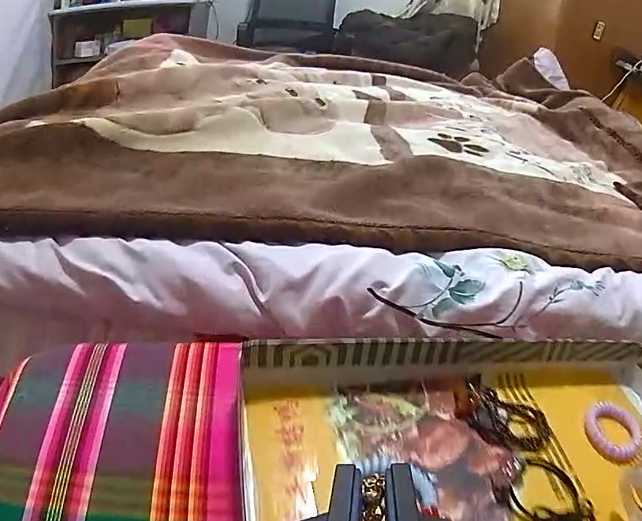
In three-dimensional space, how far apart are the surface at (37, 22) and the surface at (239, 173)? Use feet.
They're about 6.2ft apart.
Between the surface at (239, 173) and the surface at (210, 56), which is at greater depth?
My answer is the surface at (210, 56).
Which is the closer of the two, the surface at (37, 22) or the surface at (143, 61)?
That would be the surface at (143, 61).
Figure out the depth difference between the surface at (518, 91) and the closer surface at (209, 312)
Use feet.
Roughly 4.1ft farther from the camera.
